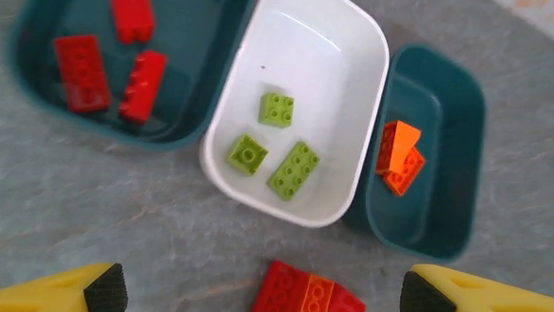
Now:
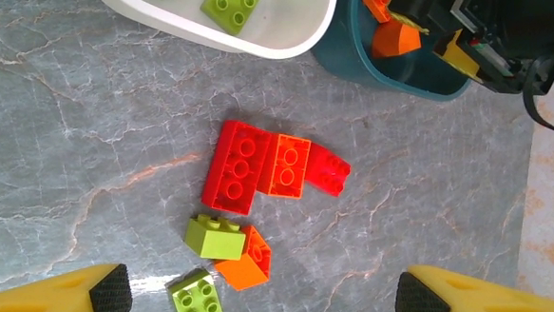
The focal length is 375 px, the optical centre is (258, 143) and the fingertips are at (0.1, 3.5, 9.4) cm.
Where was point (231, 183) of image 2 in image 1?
[272, 306]
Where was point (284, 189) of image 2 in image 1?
out of view
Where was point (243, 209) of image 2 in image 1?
out of view
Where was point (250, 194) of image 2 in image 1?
out of view
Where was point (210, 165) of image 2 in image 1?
[259, 291]
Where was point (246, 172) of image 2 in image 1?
[284, 300]
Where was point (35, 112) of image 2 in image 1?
[158, 242]
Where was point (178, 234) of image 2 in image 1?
out of view
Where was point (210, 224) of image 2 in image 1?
out of view
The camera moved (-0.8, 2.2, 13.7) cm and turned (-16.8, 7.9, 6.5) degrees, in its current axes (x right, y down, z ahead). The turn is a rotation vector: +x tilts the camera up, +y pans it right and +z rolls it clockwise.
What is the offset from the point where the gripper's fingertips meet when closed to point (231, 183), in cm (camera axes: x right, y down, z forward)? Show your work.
Match in image 1: (272, 306)
Lens distortion: small
With the camera's turn undone = (272, 306) rotated by (16.8, -7.9, -6.5) degrees = (232, 188)
Disparity in y = 188 − 183 = 5 px, too small to triangulate
Depth ≈ 26.8 cm
Right of the camera = (x − centre x) × depth ÷ focal length = (231 − 258) × 26.8 ÷ 375 = -1.9 cm
Down from the camera = (y − centre y) × depth ÷ focal length = (183 − 143) × 26.8 ÷ 375 = 2.9 cm
From the fingertips = (right, down, depth) − fingertips = (-1.9, 2.9, 26.8) − (0.1, 3.5, 9.4) = (-2.0, -0.6, 17.4) cm
Between the fingers? no
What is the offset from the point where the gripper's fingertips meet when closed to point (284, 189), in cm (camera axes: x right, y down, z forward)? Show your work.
Match in image 1: out of view, so can't triangulate
Depth ≈ 29.5 cm
Right of the camera = (x − centre x) × depth ÷ focal length = (284 − 258) × 29.5 ÷ 375 = 2.0 cm
Down from the camera = (y − centre y) × depth ÷ focal length = (189 − 143) × 29.5 ÷ 375 = 3.6 cm
From the fingertips = (right, down, depth) − fingertips = (2.0, 3.6, 29.5) − (0.1, 3.5, 9.4) = (1.9, 0.1, 20.1) cm
Between the fingers? no
